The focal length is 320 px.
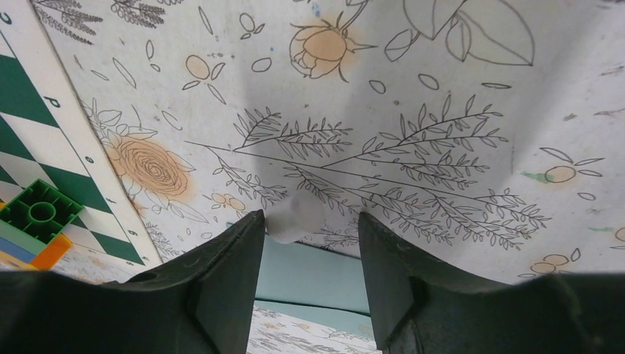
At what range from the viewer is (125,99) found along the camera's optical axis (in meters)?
0.14

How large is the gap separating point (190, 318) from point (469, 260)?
0.445 feet

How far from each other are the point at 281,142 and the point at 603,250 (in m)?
0.14

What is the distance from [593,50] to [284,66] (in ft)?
0.28

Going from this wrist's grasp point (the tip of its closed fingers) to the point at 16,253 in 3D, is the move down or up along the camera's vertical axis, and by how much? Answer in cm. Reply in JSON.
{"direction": "down", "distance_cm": 3.4}

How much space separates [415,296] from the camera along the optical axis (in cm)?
6.1

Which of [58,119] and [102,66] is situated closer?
[102,66]

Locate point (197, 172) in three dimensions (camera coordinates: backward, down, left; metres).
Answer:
(-0.159, -0.004, 0.059)

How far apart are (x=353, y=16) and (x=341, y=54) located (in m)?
0.01

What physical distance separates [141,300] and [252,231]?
2.83 inches

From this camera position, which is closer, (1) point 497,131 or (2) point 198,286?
(2) point 198,286

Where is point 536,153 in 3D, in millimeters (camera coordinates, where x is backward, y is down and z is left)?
(-103, -9, -73)

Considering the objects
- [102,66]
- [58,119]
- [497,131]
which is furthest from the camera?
[58,119]

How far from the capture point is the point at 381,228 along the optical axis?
4.65 inches

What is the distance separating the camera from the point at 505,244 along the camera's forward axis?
0.14m

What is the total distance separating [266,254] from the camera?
0.644ft

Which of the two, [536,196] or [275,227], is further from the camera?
[275,227]

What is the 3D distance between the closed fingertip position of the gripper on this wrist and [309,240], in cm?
2.9

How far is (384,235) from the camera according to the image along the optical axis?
11.0 cm

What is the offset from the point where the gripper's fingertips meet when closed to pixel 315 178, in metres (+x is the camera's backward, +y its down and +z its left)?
(0.010, -0.019, -0.003)

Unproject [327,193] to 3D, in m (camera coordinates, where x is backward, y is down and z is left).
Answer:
(-0.145, 0.006, -0.006)

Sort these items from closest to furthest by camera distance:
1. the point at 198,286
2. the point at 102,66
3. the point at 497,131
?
the point at 198,286 → the point at 497,131 → the point at 102,66

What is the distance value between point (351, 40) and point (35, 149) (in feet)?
0.64

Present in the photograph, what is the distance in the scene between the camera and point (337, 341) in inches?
11.04

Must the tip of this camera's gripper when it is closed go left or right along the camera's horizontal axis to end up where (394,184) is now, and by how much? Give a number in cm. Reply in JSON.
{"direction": "right", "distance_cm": 3.5}

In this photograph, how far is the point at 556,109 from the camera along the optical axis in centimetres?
9.2

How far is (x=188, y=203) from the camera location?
182 millimetres
